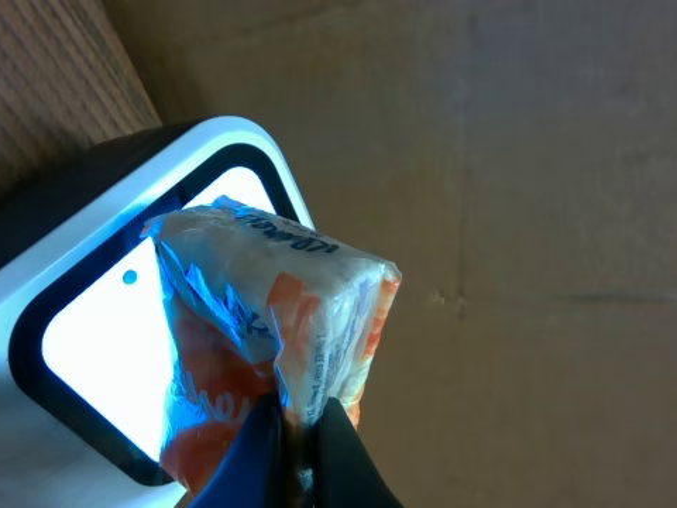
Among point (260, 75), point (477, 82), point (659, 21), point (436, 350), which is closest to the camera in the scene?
point (659, 21)

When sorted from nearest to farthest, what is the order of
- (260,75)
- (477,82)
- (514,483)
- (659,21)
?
(659,21)
(477,82)
(260,75)
(514,483)

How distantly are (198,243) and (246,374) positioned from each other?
1.13 inches

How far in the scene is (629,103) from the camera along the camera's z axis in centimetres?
15.9

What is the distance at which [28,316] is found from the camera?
0.089 metres

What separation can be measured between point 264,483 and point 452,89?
0.156 meters

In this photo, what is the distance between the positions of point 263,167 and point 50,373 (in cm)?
7.3

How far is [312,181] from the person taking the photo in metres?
0.221

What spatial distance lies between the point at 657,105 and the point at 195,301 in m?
0.159

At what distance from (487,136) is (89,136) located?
156mm

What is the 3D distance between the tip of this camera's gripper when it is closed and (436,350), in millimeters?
181

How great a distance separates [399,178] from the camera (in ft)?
0.673

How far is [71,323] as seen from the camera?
9.5 centimetres

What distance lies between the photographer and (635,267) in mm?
193

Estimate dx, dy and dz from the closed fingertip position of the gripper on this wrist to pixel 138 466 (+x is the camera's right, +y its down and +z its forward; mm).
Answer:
(-44, 20, 19)

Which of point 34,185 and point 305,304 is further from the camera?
point 34,185

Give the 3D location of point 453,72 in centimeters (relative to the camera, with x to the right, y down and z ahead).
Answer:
(4.2, -6.7, 17.1)

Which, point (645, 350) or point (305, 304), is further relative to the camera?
point (645, 350)

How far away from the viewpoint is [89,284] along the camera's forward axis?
3.83 inches

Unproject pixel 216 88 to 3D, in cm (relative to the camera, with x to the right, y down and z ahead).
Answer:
(-5.7, -7.7, 20.8)

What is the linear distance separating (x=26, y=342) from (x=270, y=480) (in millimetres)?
61

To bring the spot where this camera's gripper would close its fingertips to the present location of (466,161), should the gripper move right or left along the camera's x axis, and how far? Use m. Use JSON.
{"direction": "right", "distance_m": 0.059}

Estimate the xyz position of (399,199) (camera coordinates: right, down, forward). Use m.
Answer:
(0.028, -0.025, 0.212)

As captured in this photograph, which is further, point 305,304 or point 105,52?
point 105,52

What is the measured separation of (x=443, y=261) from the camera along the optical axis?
8.82 inches

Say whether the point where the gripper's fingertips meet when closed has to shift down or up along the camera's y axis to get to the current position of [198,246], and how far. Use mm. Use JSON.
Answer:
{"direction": "up", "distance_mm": 36}

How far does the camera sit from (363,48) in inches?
6.96
